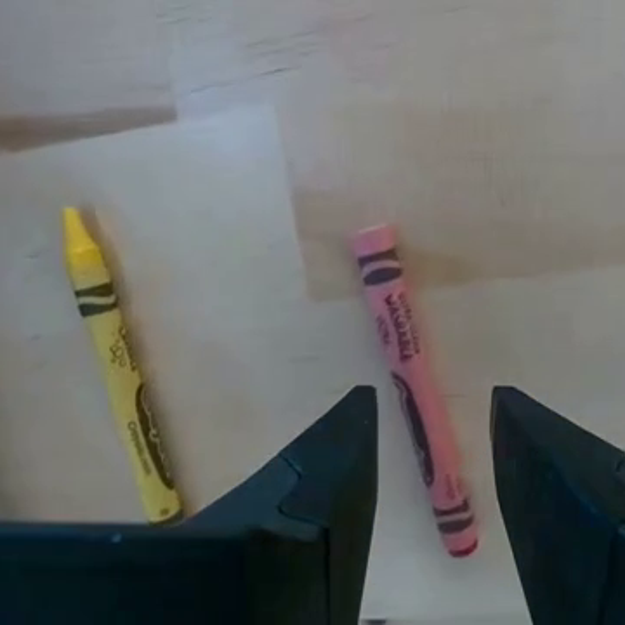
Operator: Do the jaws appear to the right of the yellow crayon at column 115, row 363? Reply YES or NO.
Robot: YES
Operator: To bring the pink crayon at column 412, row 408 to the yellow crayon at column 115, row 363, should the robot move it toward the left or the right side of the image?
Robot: Left
